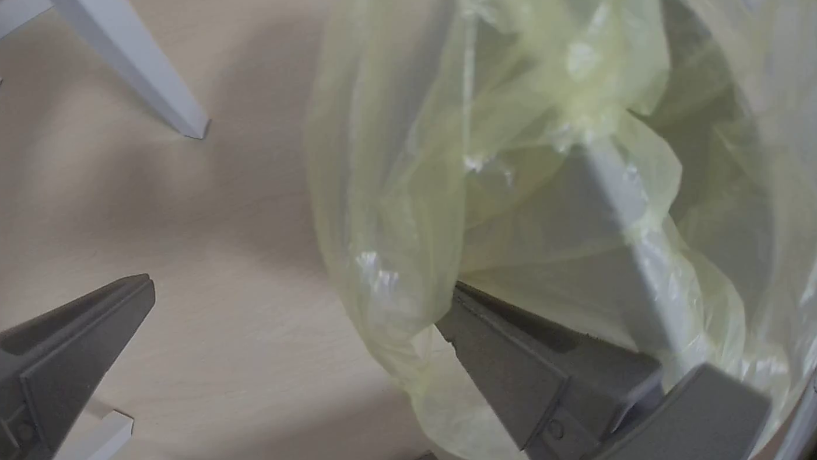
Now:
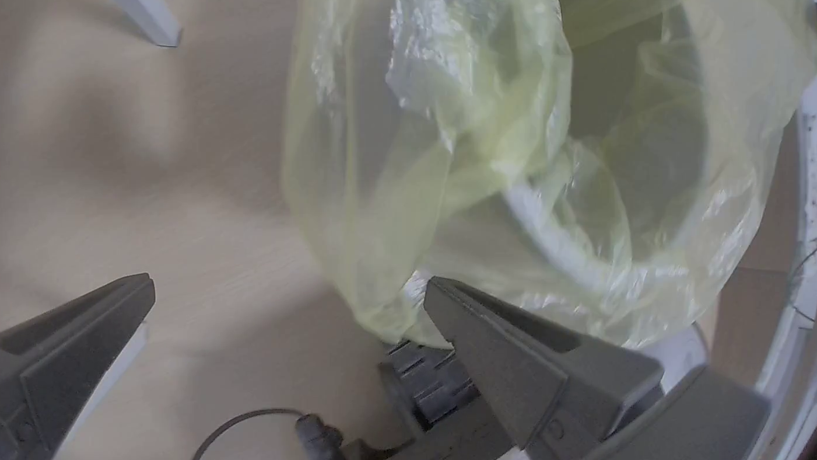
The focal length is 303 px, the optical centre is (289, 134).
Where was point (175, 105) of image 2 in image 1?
[194, 203]
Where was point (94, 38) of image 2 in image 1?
[122, 116]
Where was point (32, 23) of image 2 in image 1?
[65, 87]
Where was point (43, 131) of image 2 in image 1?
[58, 201]
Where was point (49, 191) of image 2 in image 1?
[55, 263]
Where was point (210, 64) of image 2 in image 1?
[236, 163]
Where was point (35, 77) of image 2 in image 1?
[60, 144]
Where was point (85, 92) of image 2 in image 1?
[105, 171]
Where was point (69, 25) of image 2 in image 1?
[100, 97]
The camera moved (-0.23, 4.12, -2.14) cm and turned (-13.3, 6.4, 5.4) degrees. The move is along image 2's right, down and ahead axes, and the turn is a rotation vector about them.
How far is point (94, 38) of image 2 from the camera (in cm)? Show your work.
Match in image 1: (122, 116)
Lens distortion: too large to triangulate
Estimated depth: about 31.4 cm
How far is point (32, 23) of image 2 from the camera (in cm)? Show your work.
Match in image 1: (65, 87)
Lens distortion: too large to triangulate
Estimated depth: about 31.3 cm
